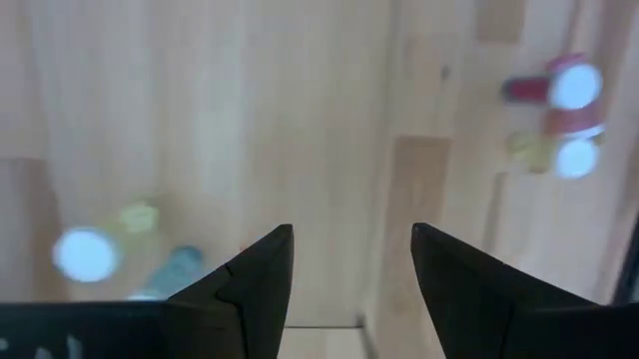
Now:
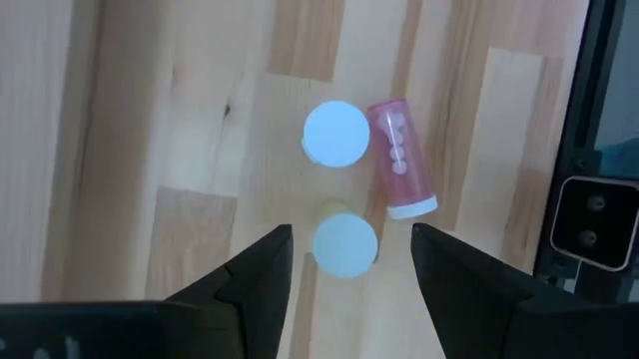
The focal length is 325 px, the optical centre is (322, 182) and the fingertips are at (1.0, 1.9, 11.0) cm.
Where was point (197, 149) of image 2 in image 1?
[423, 105]
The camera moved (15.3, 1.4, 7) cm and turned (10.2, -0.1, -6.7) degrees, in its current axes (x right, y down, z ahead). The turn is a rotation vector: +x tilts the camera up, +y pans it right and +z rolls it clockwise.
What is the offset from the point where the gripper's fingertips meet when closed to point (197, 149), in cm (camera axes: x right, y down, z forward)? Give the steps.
In image 1: (423, 105)
Lens distortion: small
Corrected for the turn = (423, 105) rotated by (-10.2, 0.1, 6.7) degrees = (426, 176)
Disparity in x = 426 − 197 = 229 px
Pixels from centre = 426 − 322 = 104 px
Depth = (focal length × move right − pixels from centre × move ahead) ÷ disparity = (325 × 15.3 − 104 × 7) ÷ 229 = (4972.5 − 728) ÷ 229 = 4244.5 ÷ 229 = 18.5 cm
Right of the camera = (x − centre x) × depth ÷ focal length = (197 − 322) × 18.5 ÷ 325 = -7.1 cm
Down from the camera = (y − centre y) × depth ÷ focal length = (149 − 182) × 18.5 ÷ 325 = -1.9 cm
From the fingertips = (right, down, depth) − fingertips = (-7.1, -1.9, 18.5) − (1.0, 1.9, 11.0) = (-8.1, -3.8, 7.5) cm
Between the fingers? no
